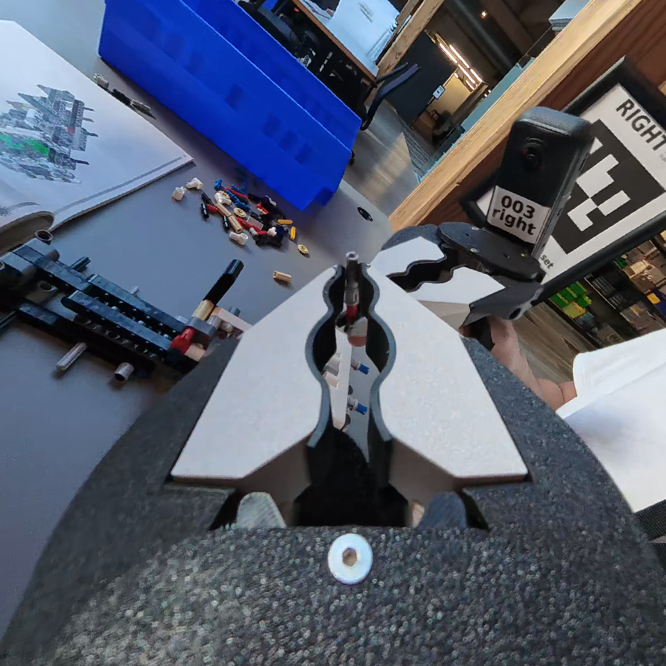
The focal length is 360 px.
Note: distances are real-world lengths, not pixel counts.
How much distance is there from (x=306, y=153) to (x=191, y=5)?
0.974ft

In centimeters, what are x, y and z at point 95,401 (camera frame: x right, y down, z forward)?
(-11.8, 3.3, 19.4)

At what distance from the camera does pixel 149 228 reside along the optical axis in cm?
28.4

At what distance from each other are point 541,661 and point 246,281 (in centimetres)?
30.3

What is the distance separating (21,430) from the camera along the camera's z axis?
170mm

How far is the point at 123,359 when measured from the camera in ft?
0.686

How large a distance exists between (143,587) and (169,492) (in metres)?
0.016

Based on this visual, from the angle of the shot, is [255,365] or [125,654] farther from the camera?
[255,365]

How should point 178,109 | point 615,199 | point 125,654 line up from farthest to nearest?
point 615,199, point 178,109, point 125,654

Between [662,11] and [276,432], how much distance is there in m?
0.931

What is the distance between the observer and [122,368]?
0.669 ft

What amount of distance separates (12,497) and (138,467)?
133mm

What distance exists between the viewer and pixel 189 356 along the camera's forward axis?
200mm

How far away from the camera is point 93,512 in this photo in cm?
6.4

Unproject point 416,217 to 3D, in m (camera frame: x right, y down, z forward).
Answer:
(0.202, -0.282, 0.836)

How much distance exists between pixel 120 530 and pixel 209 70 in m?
0.443

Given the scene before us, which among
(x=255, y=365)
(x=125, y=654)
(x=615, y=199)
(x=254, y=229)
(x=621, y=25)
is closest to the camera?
(x=125, y=654)

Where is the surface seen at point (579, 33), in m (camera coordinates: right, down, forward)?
(0.473, -0.574, 0.618)

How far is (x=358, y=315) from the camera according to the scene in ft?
0.466

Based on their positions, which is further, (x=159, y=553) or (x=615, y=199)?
(x=615, y=199)

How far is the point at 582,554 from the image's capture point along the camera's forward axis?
0.054 metres

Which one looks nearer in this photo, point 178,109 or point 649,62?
point 178,109

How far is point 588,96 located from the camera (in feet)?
1.687
